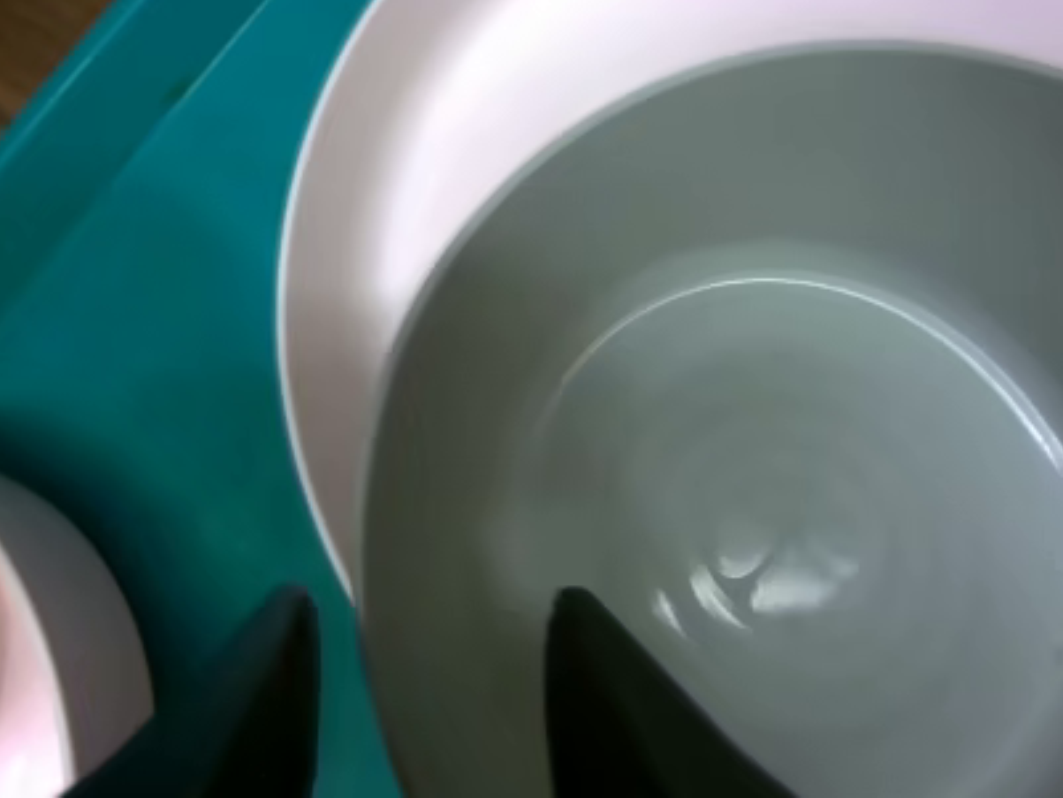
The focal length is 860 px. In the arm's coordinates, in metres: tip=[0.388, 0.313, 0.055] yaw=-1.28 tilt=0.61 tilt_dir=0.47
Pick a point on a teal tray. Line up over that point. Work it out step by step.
Teal tray: pixel (54, 343)
Spot straight below the gripper: (458, 586)
Error right in the image ≈ -0.081 m
Error up in the image ≈ 0.042 m
Image right, in the arm's axes = (cos(yaw), sin(yaw)) = (cos(-1.28), sin(-1.28)) = (0.287, -0.958)
Image up, in the arm's axes = (-sin(yaw), cos(yaw)) = (0.958, 0.287)
Move = error right × image right + error up × image up = -0.081 × (0.287, -0.958) + 0.042 × (0.958, 0.287) = (0.017, 0.090) m
Target = tip + move = (0.388, 0.313) + (0.017, 0.090) = (0.405, 0.403) m
Length of the move = √(0.017² + 0.090²) = 0.092 m
Lined up already (within 0.02 m)? 0.092 ≥ 0.02, so no
